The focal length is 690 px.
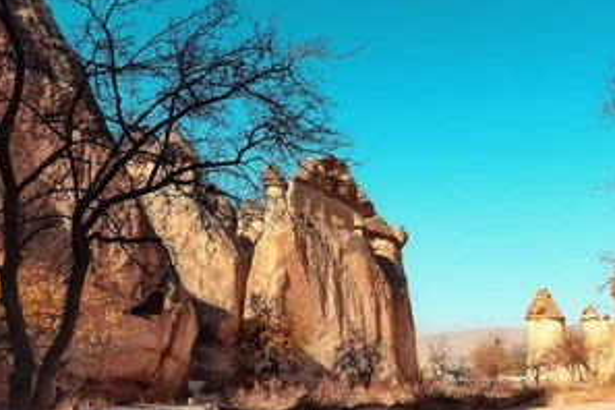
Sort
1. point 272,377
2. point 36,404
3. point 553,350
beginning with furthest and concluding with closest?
1. point 553,350
2. point 272,377
3. point 36,404

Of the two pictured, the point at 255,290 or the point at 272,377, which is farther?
the point at 255,290

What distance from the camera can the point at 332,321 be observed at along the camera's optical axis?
119 feet

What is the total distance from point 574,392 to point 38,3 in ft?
90.4

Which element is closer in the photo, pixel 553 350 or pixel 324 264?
pixel 324 264

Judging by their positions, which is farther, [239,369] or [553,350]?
[553,350]

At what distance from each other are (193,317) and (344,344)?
350 inches

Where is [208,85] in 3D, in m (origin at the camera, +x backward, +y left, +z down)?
(-9.34, 1.31, -1.58)

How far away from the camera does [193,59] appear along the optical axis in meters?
9.30

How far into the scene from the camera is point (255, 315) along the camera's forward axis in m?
33.5

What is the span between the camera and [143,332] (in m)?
27.1

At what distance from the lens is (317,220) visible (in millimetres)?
39518

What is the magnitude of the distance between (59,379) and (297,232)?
1654cm

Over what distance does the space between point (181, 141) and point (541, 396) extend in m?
20.1

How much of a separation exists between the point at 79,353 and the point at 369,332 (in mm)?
21840

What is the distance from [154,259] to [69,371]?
590 centimetres

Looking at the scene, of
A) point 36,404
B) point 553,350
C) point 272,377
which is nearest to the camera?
point 36,404

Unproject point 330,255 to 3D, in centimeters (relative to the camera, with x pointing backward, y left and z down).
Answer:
(-3795, -129, 279)

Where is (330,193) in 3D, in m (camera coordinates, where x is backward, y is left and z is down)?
(-42.47, -1.45, -0.68)

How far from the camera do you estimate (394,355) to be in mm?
38504

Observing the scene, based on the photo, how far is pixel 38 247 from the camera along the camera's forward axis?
2346 centimetres

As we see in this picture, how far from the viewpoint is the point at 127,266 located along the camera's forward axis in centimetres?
2596

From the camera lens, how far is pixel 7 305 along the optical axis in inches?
347
